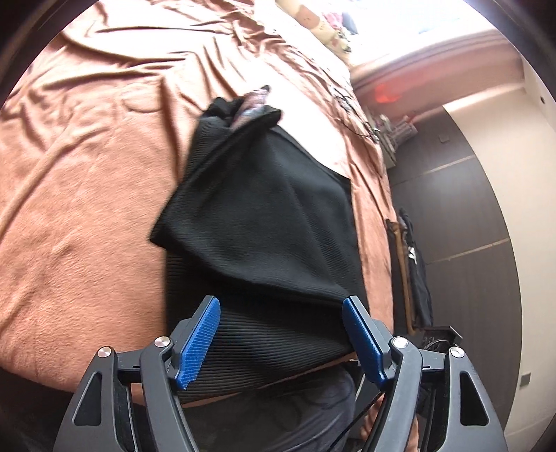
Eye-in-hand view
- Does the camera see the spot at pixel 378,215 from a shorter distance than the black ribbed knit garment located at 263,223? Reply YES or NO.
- NO.
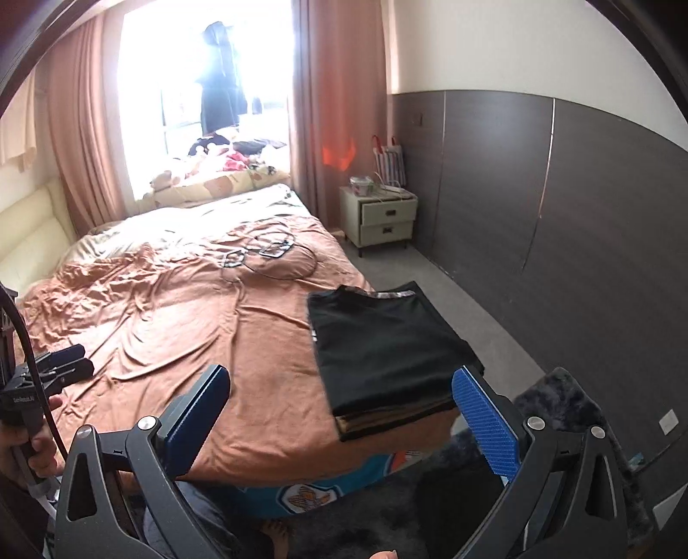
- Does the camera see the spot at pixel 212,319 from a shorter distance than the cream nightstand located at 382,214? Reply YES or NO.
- YES.
